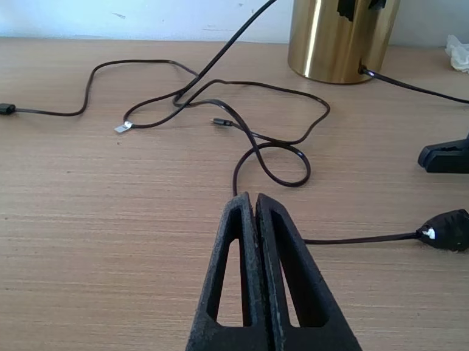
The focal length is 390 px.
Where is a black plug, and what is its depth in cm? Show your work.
Location: (452, 232)
Endpoints: (448, 212), (459, 251)
Size in the image = √((459 − 448)² + (251 − 212)²) = 41 px
Real size ≈ 3.1 cm
Depth = focal length × real size ÷ size in the image = 390 × 3.1 ÷ 41 = 29.5 cm
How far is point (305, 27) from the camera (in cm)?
45.0
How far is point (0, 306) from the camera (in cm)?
26.6
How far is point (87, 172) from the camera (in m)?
0.361
